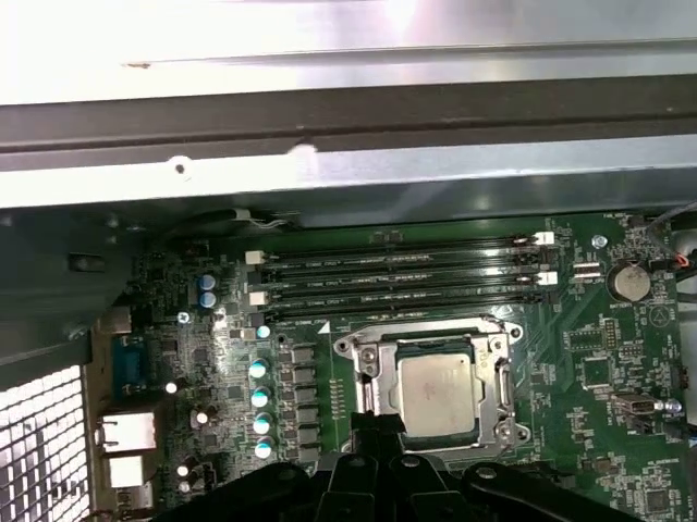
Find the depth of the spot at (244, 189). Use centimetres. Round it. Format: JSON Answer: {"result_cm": 8}
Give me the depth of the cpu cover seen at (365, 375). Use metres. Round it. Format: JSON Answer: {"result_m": 0.23}
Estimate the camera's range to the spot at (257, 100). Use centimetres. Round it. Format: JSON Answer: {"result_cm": 8}
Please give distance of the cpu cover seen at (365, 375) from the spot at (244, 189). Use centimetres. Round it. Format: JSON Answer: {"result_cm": 17}
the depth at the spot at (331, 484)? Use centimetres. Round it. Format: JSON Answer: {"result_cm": 10}
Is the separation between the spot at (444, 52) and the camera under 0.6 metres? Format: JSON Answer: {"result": true}
